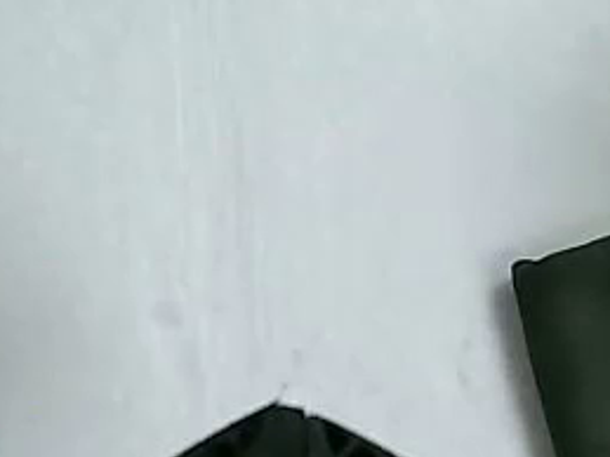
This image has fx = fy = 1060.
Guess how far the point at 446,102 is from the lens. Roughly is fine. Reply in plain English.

The depth is 30 centimetres.

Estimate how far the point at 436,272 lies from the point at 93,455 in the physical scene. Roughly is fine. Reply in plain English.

Straight line: 11 centimetres.

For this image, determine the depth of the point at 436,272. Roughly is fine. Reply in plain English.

Roughly 29 centimetres from the viewpoint.

